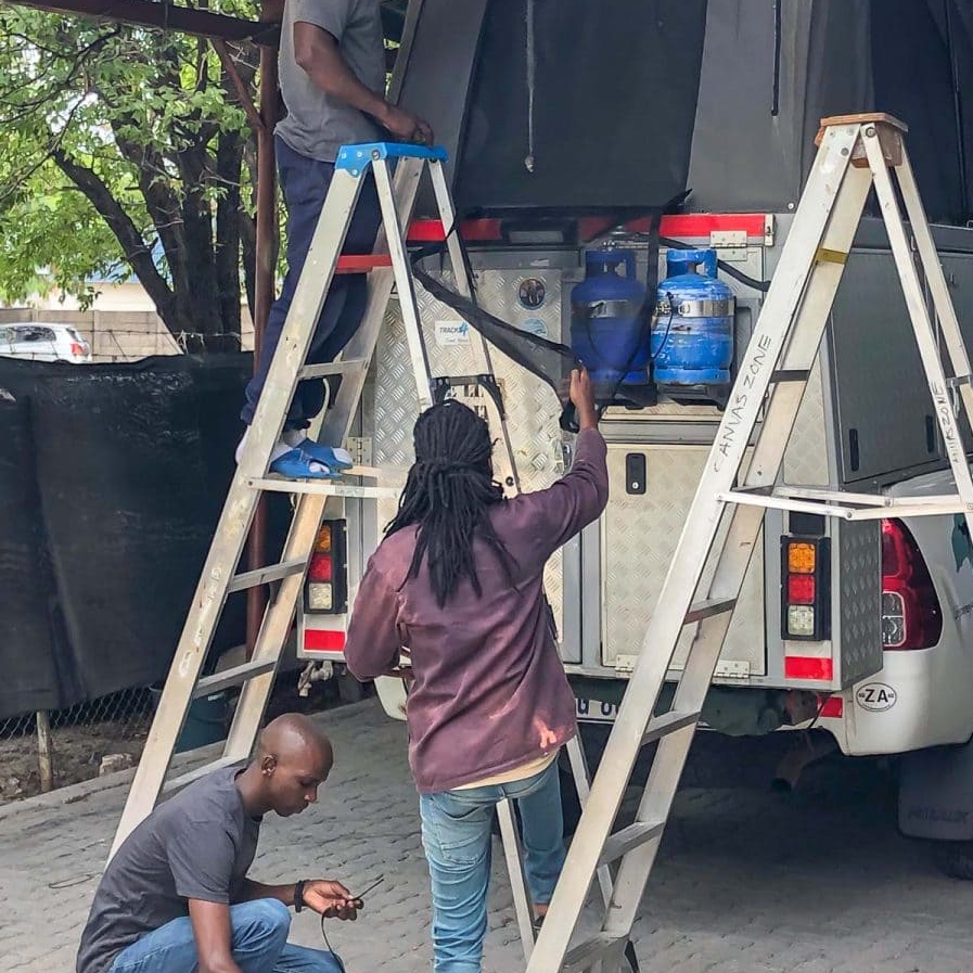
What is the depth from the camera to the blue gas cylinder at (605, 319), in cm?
523.0
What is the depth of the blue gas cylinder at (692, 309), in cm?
517.6
